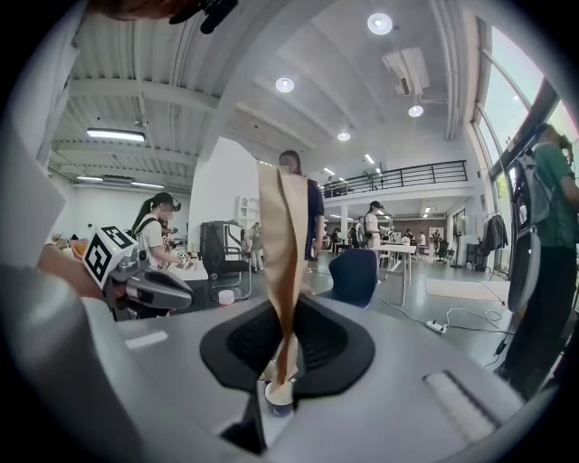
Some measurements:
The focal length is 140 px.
Input: How far off is the spot at pixel x=257, y=138 from whoever took this picture?
A. 12.9 m B. 5.9 m
Output: B
Input: Let me know the depth of the spot at pixel x=355, y=202.
A. 5.6 m B. 1.9 m C. 3.3 m
Output: A
Input: distance from camera to the spot at pixel x=323, y=162?
A. 1.2 m B. 6.5 m C. 3.7 m D. 2.1 m
Output: B
Input: Quick one: depth of the spot at pixel x=342, y=156?
A. 2.2 m B. 5.9 m C. 1.4 m D. 3.6 m
Output: B
Input: Along the viewing direction, how far away is the spot at pixel x=347, y=193?
A. 6.1 m B. 13.1 m
Output: A
Input: The package @ x=281, y=254 or the spot at pixel x=267, y=118: which one is farther away from the camera?
A. the spot at pixel x=267, y=118 B. the package @ x=281, y=254
Output: A
Input: what depth is the spot at pixel x=213, y=274 at
A. 2.2 m B. 3.2 m
Output: A
